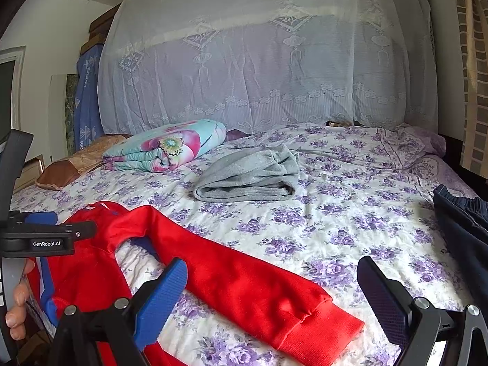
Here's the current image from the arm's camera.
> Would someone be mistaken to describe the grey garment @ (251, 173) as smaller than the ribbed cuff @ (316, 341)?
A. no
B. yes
B
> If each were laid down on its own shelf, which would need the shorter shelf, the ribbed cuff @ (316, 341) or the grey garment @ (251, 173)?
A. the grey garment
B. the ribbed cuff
B
